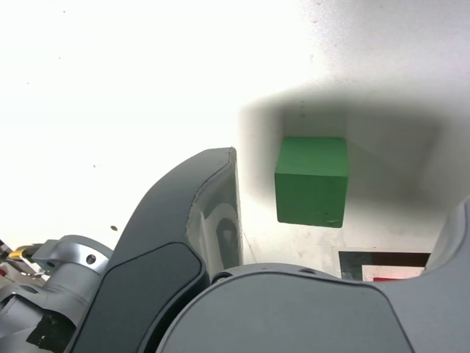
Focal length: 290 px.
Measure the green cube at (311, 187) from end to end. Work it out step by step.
Physical size ≈ 5.5 cm
Edges: (311, 137), (311, 224)
Size in the image = 224 - 137 = 87 px
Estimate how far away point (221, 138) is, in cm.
20.4
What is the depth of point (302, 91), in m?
0.168
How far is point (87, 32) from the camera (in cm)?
18.0
